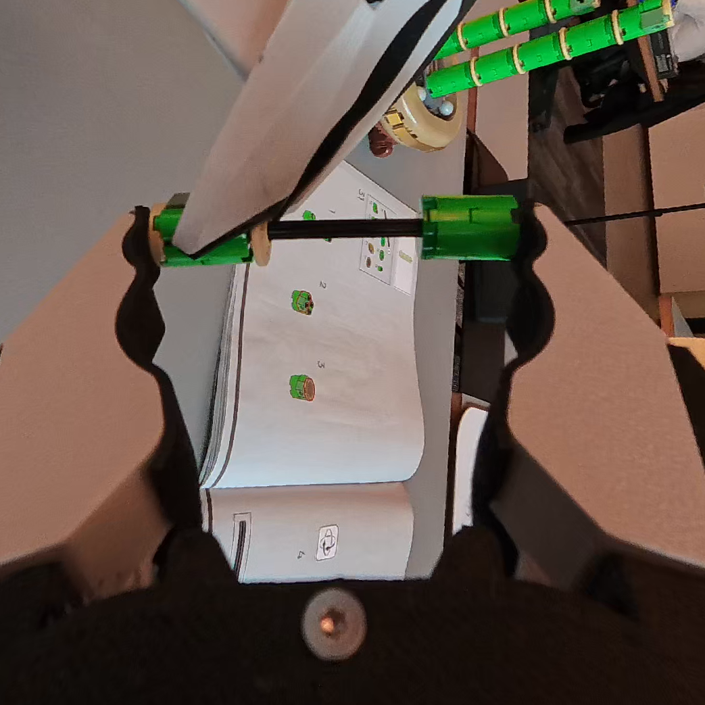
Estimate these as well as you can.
Kindly provide the distance between pixel <294, 330> and pixel <373, 150>.
Options: 148mm | 310mm | 1361mm | 650mm
Answer: 148mm
Check the photo: how much farther is pixel <294, 330> than pixel <643, 447>?
Options: 222mm | 105mm | 49mm | 23mm
Answer: 222mm
Say which is nearer to the lens: pixel <294, 6> or pixel <131, 492>.
Options: pixel <294, 6> | pixel <131, 492>
Answer: pixel <131, 492>
Give me the range from the camera to pixel <552, 512>.
Options: 34mm | 71mm | 304mm | 147mm
Answer: 71mm
What depth would a depth sensor at the camera report for pixel <457, 278>?
Options: 475mm | 270mm | 154mm
Answer: 475mm
Need depth of pixel <373, 150> from the camera.
Options: 90mm | 179mm | 358mm | 715mm
Answer: 358mm
Calculate the distance from pixel <643, 447> to pixel <457, 278>.
Options: 3102mm | 807mm | 412mm | 1582mm
Answer: 412mm
need distance pixel <131, 492> to pixel <294, 6>
Options: 85mm | 125mm
Answer: 85mm
